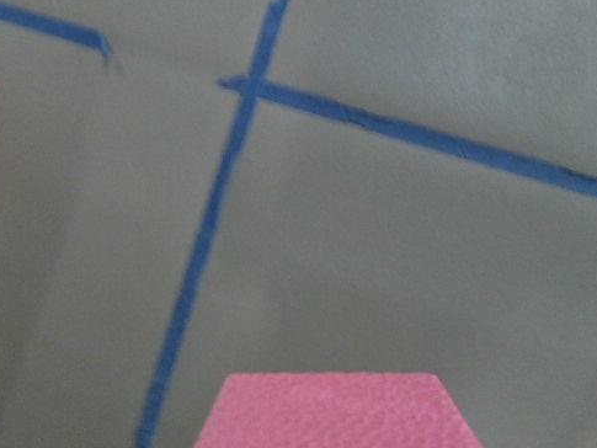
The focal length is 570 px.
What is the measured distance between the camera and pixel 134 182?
312 millimetres

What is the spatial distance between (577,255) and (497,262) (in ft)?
0.125

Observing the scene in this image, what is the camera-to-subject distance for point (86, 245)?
1.025 feet

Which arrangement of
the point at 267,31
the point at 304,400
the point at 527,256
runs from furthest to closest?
1. the point at 267,31
2. the point at 527,256
3. the point at 304,400

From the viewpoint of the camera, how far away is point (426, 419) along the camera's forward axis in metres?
0.121

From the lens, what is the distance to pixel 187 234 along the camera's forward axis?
0.306 meters

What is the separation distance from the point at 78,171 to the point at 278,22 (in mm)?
137

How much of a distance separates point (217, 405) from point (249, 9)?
242 millimetres

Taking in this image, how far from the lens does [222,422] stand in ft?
0.393

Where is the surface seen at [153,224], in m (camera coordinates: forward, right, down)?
(0.309, -0.079, 0.000)

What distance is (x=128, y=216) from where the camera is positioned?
0.311 m

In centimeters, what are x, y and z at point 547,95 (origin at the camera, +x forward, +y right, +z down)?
(29.1, 12.4, -6.4)

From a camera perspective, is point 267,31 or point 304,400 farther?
point 267,31

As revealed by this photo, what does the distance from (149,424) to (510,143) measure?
23.9 cm

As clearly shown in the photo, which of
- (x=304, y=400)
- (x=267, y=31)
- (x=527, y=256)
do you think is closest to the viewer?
(x=304, y=400)

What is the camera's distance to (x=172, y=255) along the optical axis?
30.6 cm

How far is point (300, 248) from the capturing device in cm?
29.9

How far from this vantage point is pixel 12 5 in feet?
1.075

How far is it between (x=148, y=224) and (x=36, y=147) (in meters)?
0.080

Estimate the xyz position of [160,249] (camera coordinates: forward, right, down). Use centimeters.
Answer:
(30.7, -7.5, 1.4)

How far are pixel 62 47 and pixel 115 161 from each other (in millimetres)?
73

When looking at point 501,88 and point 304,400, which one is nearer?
point 304,400
